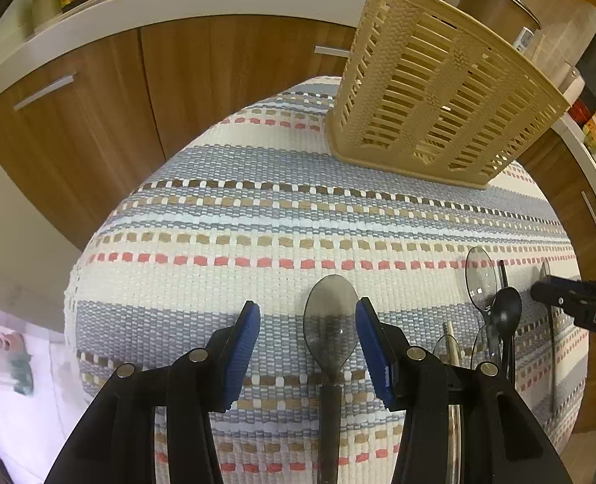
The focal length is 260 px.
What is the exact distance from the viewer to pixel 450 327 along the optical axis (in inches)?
5.91

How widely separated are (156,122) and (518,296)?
503 mm

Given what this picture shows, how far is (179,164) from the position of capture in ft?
0.569

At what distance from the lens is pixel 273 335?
0.136 metres

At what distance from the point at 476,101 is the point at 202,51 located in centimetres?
30.8

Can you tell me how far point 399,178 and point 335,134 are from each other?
66 millimetres

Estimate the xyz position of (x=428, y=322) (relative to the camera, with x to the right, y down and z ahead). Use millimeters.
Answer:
(89, 55, 152)

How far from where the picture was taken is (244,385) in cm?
12.2

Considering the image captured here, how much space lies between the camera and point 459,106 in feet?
0.428

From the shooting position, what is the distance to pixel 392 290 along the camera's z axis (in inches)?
6.21

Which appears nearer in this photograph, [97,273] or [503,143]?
[97,273]

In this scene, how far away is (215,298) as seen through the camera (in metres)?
0.140

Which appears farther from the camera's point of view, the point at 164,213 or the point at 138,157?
the point at 138,157

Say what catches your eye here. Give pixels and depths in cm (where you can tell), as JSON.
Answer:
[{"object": "black spoon", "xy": [507, 312], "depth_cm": 14.7}, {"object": "beige slatted basket", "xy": [433, 93], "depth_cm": 12.6}, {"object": "striped cloth", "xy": [225, 217], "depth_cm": 16.1}, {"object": "metal canister", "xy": [499, 6]}, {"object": "clear spoon", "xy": [480, 275]}, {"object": "chopstick", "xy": [452, 341], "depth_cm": 14.4}]

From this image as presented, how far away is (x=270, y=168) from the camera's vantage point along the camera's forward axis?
183 millimetres

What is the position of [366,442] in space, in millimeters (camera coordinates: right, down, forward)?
(39, 120, 114)

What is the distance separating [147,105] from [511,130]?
17.30 inches

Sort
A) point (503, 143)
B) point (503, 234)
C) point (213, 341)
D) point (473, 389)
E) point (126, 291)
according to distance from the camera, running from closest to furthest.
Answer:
point (473, 389) → point (213, 341) → point (126, 291) → point (503, 143) → point (503, 234)
